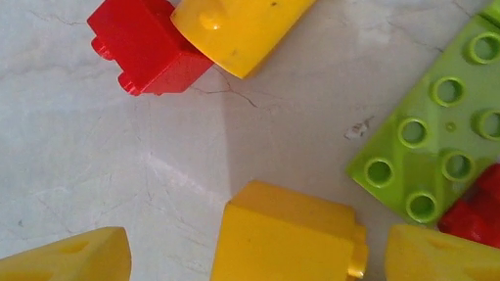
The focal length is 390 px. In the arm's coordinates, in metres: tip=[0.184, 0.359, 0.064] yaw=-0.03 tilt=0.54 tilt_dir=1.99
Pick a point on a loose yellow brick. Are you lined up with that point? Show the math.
Loose yellow brick: at (284, 266)
Spot straight below the gripper: (271, 224)
Offset right in the picture ~ 0.004 m
Offset up in the picture ~ -0.012 m
Picture right, in the arm's axes = (cos(yaw), sin(yaw)) = (cos(-0.03), sin(-0.03)) = (1.000, -0.030)
Picture up, in the arm's axes = (-sin(yaw), cos(yaw)) = (0.030, 1.000)
Move = offset right * picture right + offset up * picture up = 0.004 * (1.000, -0.030) + (-0.012) * (0.030, 1.000) = (0.004, -0.012) m
Goal = tip + move = (0.184, 0.359) + (0.004, -0.012) = (0.188, 0.347) m
Distance to move = sqrt(0.004**2 + (-0.012)**2) = 0.013 m
Lined up (within 0.02 m)? 0.013 < 0.02, so yes
